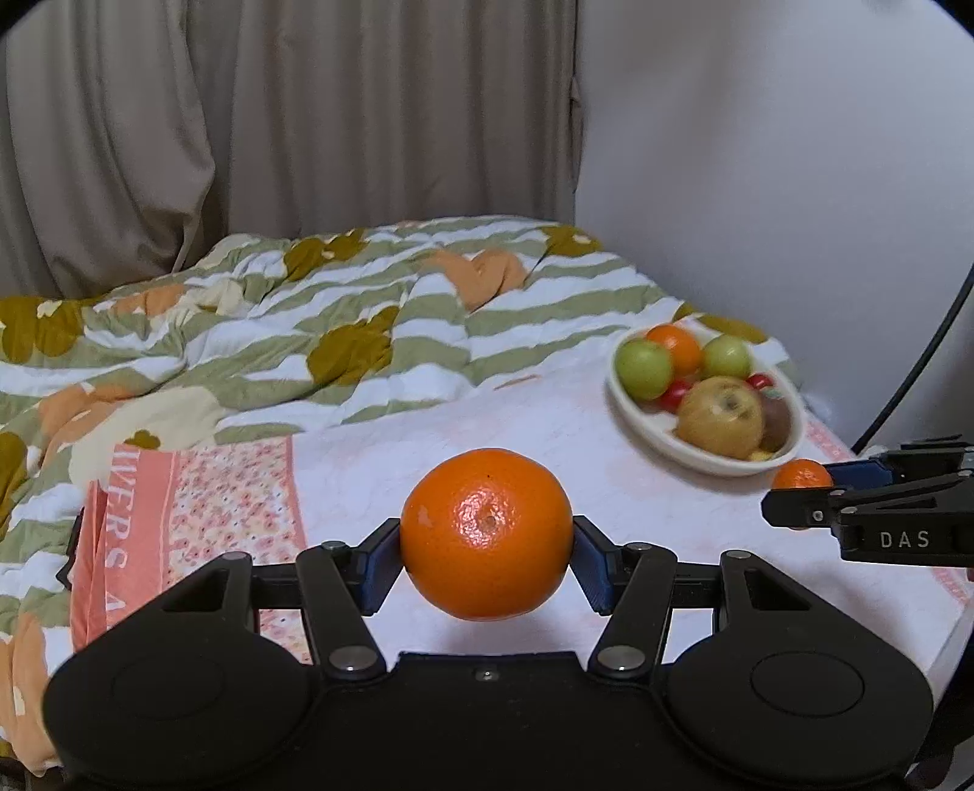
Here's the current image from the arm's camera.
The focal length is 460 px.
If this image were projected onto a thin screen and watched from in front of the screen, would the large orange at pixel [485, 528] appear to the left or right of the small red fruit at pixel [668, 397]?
left

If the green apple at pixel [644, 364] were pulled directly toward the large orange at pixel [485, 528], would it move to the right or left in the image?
left

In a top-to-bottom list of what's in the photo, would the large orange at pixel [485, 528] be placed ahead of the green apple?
no

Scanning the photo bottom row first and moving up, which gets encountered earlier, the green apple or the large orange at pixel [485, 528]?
the large orange

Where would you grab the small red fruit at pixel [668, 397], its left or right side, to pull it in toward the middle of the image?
left

